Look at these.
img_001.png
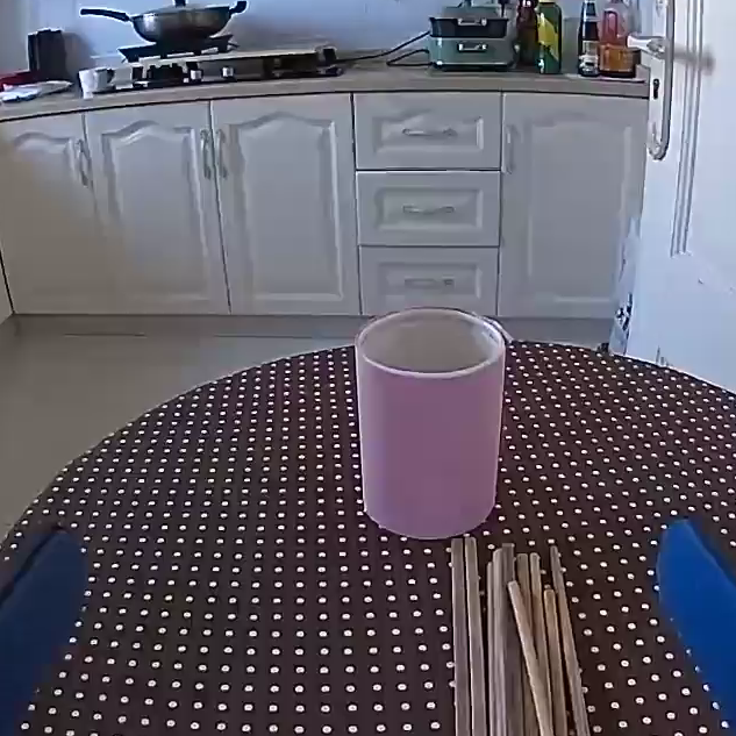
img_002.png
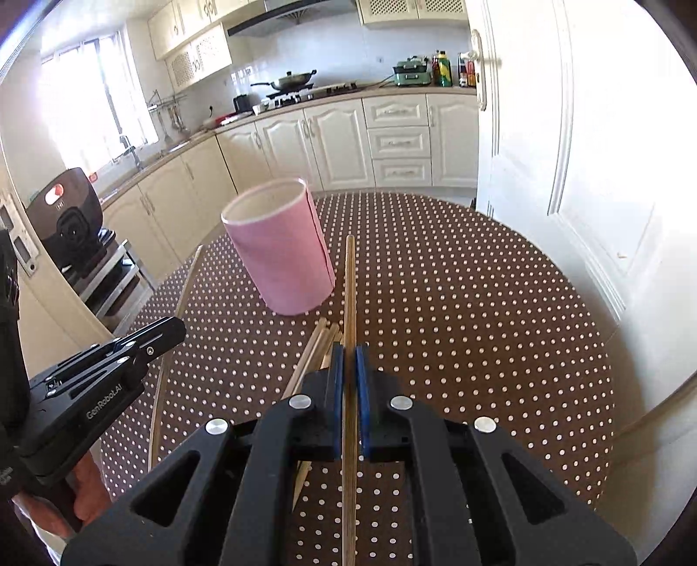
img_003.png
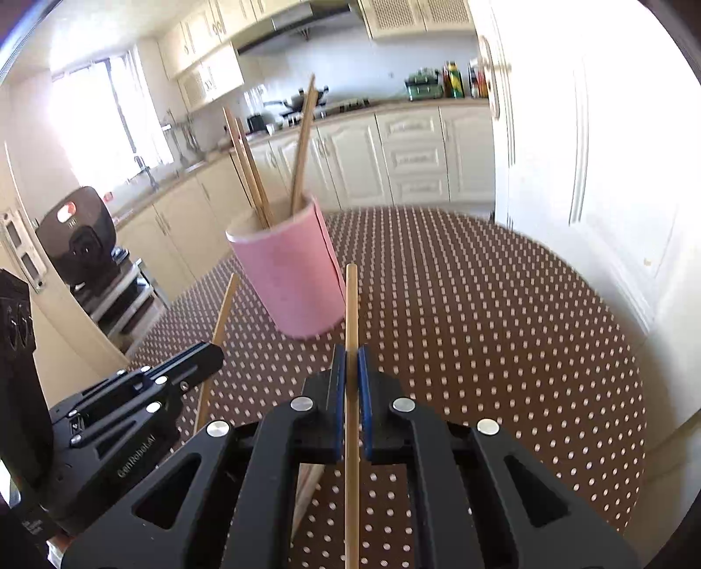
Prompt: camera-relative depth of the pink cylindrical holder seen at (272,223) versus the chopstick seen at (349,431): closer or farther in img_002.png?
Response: farther

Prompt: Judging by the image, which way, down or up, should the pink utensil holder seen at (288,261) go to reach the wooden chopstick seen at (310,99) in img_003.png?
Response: up

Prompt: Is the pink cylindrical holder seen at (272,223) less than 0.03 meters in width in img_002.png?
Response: No

